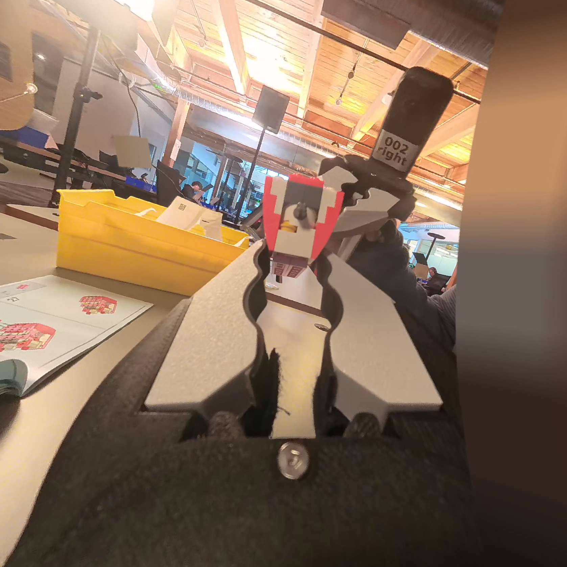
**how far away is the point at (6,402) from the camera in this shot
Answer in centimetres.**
16.8 cm

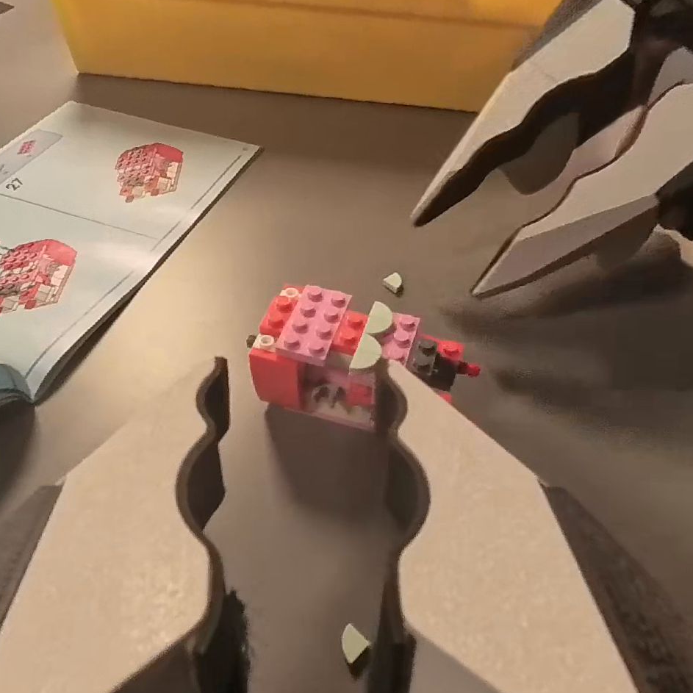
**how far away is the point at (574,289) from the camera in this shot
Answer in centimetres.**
27.6 cm

